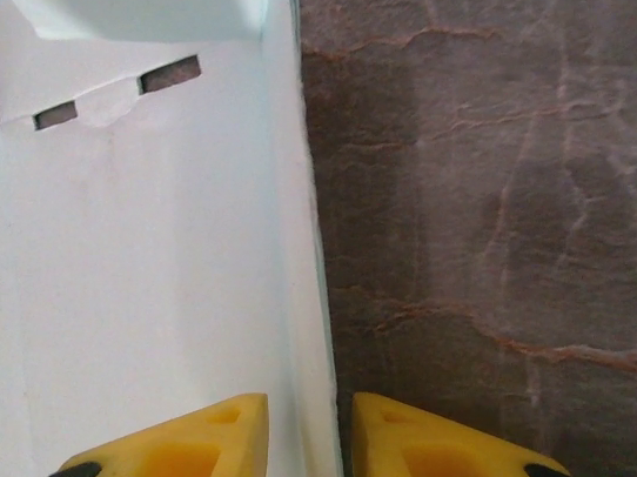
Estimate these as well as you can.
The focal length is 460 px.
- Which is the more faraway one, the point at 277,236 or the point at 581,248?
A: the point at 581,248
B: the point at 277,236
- B
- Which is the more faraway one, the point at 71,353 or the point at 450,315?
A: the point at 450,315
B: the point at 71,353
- B
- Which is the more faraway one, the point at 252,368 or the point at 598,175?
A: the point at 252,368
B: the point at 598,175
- A
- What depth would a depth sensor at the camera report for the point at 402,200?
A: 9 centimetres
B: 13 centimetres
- A
